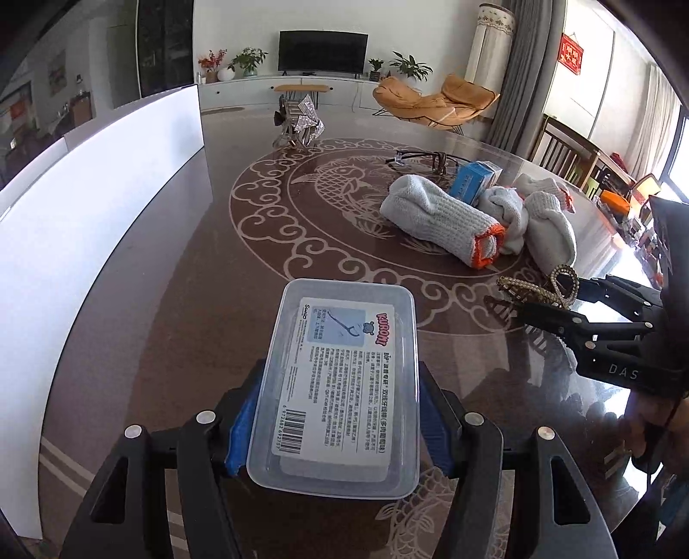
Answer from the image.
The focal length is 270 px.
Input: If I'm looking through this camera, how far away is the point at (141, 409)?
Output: 10.0 cm.
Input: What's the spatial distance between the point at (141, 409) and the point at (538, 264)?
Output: 31.4 cm.
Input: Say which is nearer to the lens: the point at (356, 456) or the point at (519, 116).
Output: The point at (356, 456).
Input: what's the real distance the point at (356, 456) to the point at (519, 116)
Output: 274.6 cm.
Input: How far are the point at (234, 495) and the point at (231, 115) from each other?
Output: 59.8 cm.
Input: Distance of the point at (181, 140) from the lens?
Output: 23.9 cm.
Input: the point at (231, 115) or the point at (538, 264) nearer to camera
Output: The point at (538, 264).
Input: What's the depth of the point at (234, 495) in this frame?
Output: 8.5 cm.
